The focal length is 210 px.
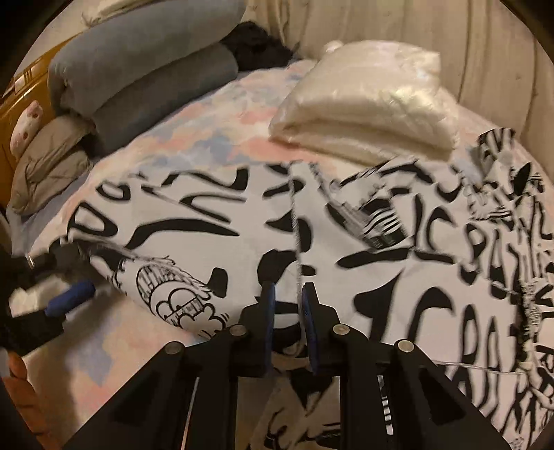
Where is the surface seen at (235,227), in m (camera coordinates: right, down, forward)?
(-0.042, -0.006, 0.194)

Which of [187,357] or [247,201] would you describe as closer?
[187,357]

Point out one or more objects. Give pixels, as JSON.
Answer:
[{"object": "folded cream puffer jacket", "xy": [366, 103]}]

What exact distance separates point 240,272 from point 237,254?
0.060 ft

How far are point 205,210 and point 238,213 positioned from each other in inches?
1.35

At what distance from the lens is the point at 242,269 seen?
162 mm

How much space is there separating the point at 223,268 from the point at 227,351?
0.101 m

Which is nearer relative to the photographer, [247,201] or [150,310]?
[150,310]

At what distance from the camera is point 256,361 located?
67 mm

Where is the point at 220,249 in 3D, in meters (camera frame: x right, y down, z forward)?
(-0.051, 0.013, 0.175)

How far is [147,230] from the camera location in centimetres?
18.6

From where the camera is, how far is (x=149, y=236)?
18.0 centimetres

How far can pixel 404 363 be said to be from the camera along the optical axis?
0.054m

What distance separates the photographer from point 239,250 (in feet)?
0.575

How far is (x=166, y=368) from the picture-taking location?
54 mm

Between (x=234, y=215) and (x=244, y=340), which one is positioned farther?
(x=234, y=215)

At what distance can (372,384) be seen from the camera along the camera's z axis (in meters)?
0.048

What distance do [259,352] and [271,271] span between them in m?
0.091
